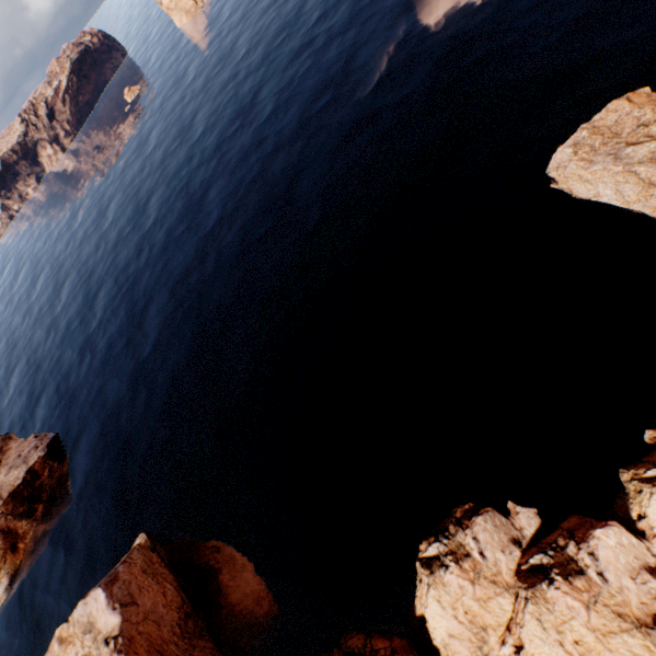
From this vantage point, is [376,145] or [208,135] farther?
[208,135]

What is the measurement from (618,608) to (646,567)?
2.14 metres

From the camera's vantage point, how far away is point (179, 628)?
81.2 feet

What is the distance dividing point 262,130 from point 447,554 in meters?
58.0

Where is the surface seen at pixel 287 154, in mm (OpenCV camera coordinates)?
(-5415, -23297, 47699)

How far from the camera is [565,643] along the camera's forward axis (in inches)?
552

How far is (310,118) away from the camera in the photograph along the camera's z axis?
48.0 metres

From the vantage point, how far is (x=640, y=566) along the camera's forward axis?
14.6 meters

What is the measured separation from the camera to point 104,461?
4318cm

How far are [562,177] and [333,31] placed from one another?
48.3 meters

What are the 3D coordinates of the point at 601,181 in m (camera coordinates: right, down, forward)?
(17.91, -9.60, 22.65)

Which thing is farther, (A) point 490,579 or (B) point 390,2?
(B) point 390,2

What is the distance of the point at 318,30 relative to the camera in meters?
57.5

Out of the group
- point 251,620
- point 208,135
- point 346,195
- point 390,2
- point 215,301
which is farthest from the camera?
point 208,135

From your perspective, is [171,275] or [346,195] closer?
[346,195]

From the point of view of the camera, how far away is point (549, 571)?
15.7 meters

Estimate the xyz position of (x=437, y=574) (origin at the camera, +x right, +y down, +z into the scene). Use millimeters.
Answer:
(5882, 13206, 18441)

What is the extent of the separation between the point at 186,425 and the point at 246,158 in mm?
39636

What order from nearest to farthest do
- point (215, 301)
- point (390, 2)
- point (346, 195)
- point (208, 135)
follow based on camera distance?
1. point (346, 195)
2. point (215, 301)
3. point (390, 2)
4. point (208, 135)

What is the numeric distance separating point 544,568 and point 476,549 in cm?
332

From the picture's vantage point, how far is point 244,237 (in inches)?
1793

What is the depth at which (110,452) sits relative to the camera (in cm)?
4328

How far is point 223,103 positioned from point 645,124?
66846 millimetres
